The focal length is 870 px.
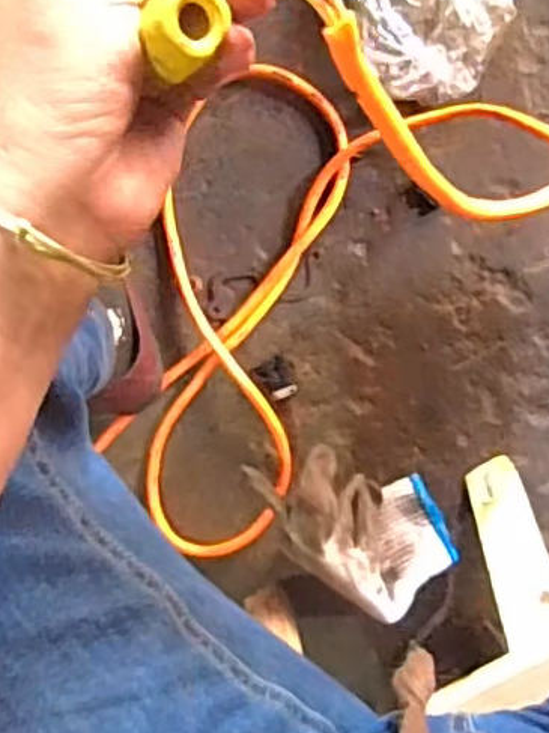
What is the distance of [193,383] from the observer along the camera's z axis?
71.2cm

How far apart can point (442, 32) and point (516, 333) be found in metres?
0.233

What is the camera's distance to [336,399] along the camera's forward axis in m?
0.705

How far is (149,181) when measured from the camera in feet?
0.823

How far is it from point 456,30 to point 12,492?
1.582ft

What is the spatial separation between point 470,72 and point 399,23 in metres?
0.064

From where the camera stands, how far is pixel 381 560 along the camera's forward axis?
26.74 inches

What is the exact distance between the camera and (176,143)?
10.45 inches

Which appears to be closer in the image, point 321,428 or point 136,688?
point 136,688

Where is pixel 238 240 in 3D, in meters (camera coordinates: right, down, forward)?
(-0.028, -0.101, 0.695)

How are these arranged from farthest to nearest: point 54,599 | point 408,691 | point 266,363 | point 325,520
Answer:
point 266,363, point 325,520, point 408,691, point 54,599

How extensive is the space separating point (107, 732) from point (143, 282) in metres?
0.426

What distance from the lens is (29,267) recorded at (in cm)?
23.0

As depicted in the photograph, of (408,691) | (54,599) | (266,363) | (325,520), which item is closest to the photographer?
(54,599)

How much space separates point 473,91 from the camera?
63.8 centimetres

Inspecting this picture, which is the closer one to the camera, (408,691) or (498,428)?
(408,691)

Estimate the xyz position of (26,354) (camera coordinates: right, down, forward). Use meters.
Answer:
(-0.067, -0.004, 0.241)

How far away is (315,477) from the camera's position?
64.2cm

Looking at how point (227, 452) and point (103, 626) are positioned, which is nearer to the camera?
point (103, 626)

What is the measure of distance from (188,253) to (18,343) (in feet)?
1.536

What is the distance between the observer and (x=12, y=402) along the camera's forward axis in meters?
0.245

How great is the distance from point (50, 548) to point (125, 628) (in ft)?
0.155

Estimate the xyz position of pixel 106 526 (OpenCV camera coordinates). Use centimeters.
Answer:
(-6.9, 6.5, 36.6)
